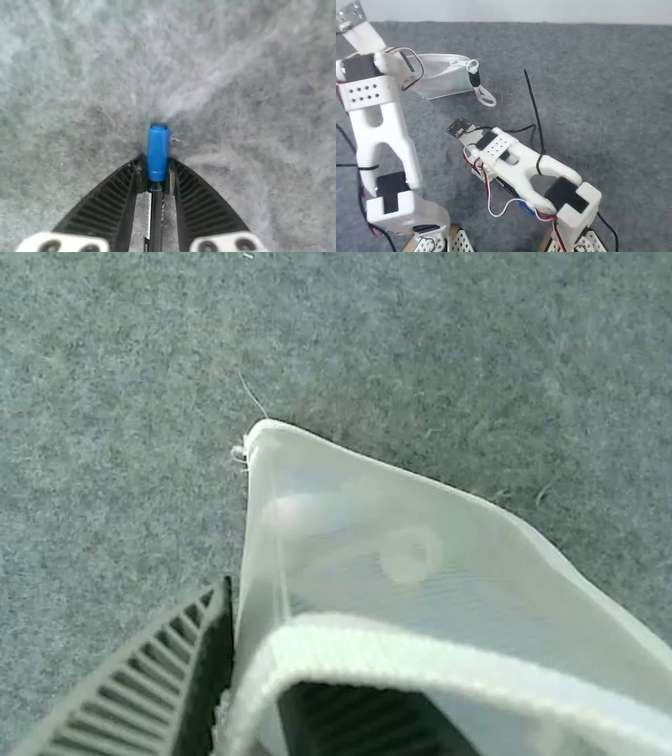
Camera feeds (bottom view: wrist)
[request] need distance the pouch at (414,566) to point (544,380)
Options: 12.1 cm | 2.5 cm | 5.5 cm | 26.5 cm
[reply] 12.1 cm
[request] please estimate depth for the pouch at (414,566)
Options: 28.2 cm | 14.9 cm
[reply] 28.2 cm
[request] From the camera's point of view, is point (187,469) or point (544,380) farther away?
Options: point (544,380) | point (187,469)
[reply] point (544,380)
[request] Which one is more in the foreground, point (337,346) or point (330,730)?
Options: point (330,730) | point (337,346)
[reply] point (330,730)
